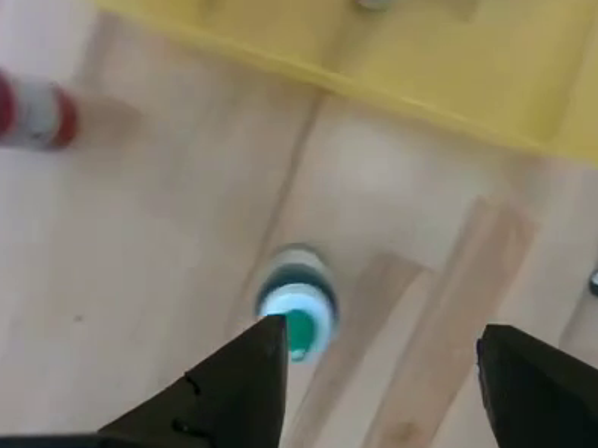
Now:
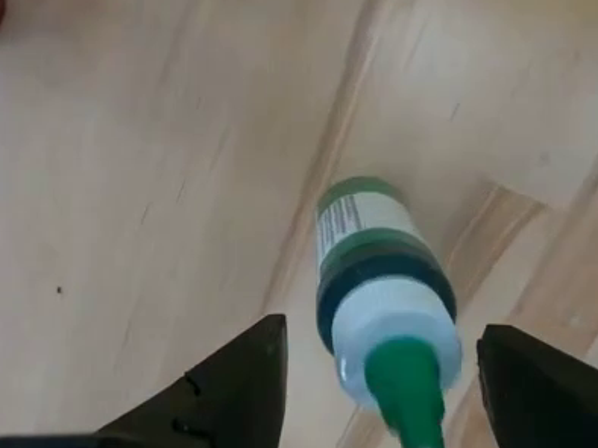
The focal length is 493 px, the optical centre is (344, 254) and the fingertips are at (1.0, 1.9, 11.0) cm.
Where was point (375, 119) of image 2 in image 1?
[307, 205]
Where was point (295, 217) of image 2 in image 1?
[249, 274]
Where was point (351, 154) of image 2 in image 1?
[291, 228]
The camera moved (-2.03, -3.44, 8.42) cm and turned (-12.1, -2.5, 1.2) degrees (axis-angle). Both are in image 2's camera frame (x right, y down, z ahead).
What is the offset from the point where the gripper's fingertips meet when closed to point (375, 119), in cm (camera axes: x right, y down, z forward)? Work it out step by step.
In image 1: (307, 205)
Lens distortion: small
Corrected for the turn = (307, 205) rotated by (12.1, 2.5, -1.2) degrees = (325, 97)
Parallax in x = 325 - 375 = -50 px
Pixels from centre = 325 - 344 = -19 px
Depth = (focal length · move right - pixels from centre · move ahead) / parallax = (493 · (-2.03) - (-19) · 8.42) / (-50) = (-1000.79 - (-159.98)) / (-50) = -840.81 / (-50) = 16.8 cm
Right of the camera = (x - centre x) · depth / focal length = (375 - 344) · 16.8 / 493 = 1.1 cm
Down from the camera = (y - centre y) · depth / focal length = (119 - 254) · 16.8 / 493 = -4.6 cm
From the fingertips = (right, down, depth) - fingertips = (1.1, -4.6, 16.8) - (1.0, 1.9, 11.0) = (0.1, -6.5, 5.8) cm
Between the fingers? no
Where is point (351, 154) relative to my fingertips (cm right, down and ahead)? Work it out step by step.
In image 1: (291, 228)
Lens distortion: small
Corrected for the turn = (291, 228) rotated by (12.1, 2.5, -1.2) degrees = (310, 122)
Parallax in x = 310 - 351 = -41 px
Pixels from centre = 310 - 344 = -34 px
Depth = (focal length · move right - pixels from centre · move ahead) / parallax = (493 · (-2.03) - (-34) · 8.42) / (-41) = (-1000.79 - (-286.28)) / (-41) = -714.51 / (-41) = 17.4 cm
Right of the camera = (x - centre x) · depth / focal length = (351 - 344) · 17.4 / 493 = 0.2 cm
Down from the camera = (y - centre y) · depth / focal length = (154 - 254) · 17.4 / 493 = -3.5 cm
From the fingertips = (right, down, depth) - fingertips = (0.2, -3.5, 17.4) - (1.0, 1.9, 11.0) = (-0.8, -5.4, 6.4) cm
Between the fingers? no
